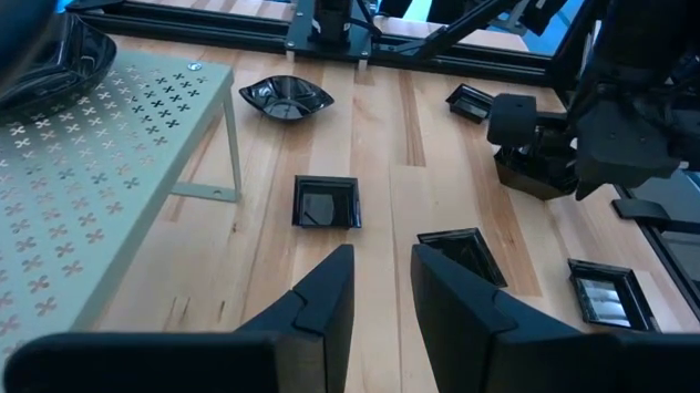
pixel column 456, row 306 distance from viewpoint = 71 mm
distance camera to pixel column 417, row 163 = 413 mm
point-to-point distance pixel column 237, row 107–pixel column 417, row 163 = 228 mm
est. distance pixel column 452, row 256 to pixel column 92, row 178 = 271 mm
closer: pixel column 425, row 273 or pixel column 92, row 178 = Pixel column 425, row 273
